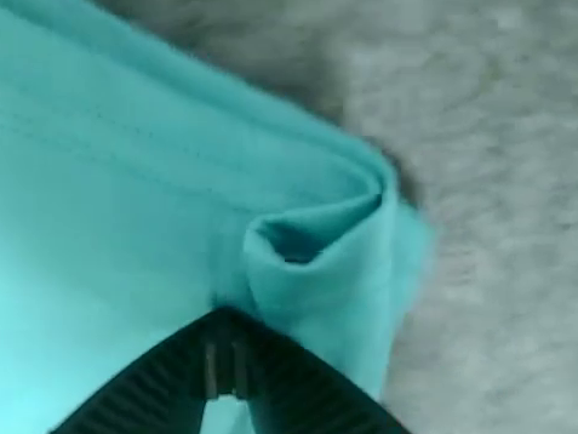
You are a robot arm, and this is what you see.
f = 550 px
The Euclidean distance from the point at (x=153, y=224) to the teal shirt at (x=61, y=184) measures 2.3 centimeters.
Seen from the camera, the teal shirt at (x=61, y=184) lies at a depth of 12.8 centimeters.
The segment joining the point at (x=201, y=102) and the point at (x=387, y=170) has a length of 4.6 centimeters.
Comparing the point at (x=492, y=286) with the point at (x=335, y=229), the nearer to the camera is the point at (x=335, y=229).
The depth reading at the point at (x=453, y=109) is 14.2 centimeters.
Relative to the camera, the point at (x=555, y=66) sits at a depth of 13.8 centimeters.
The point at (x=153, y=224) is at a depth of 13.2 centimeters.
